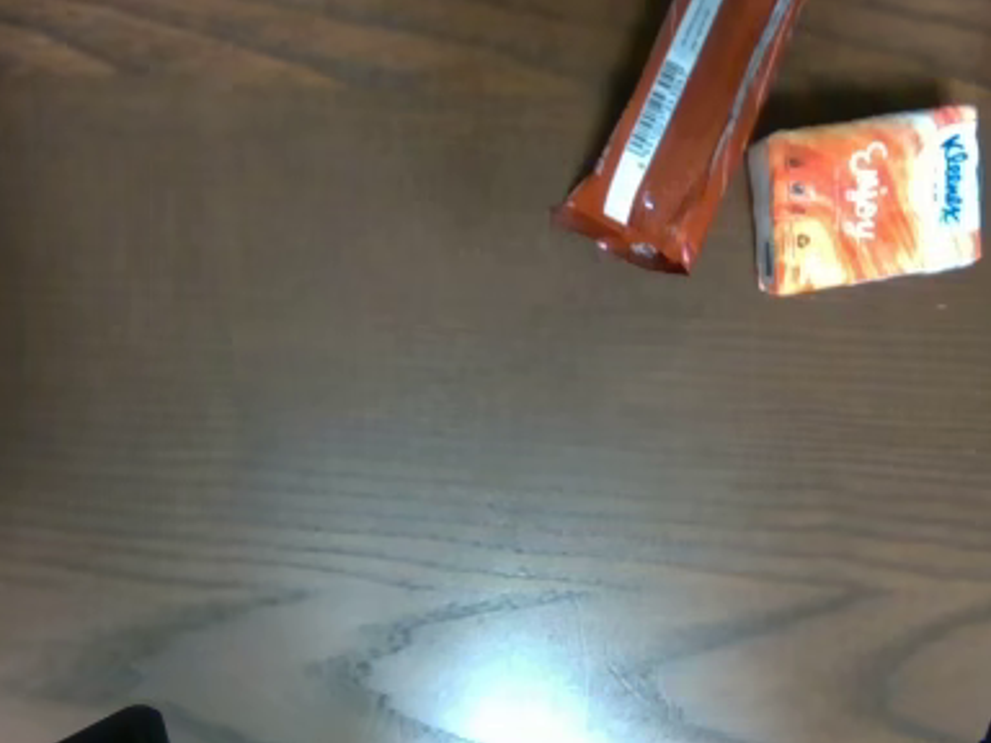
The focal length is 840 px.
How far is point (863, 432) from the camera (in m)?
0.32
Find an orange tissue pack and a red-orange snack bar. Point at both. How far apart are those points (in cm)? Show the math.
Orange tissue pack: pixel (868, 184), depth: about 27.7 cm
Red-orange snack bar: pixel (641, 205), depth: about 28.3 cm
Difference across the image: about 7.5 cm
Depth difference = 28.3 - 27.7 = 0.6 cm
Distance = sqrt(difference across the image^2 + depth difference^2) = sqrt(7.5^2 + 0.6^2) = 7.5 cm
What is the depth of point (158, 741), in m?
0.10
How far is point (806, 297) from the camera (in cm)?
31.3
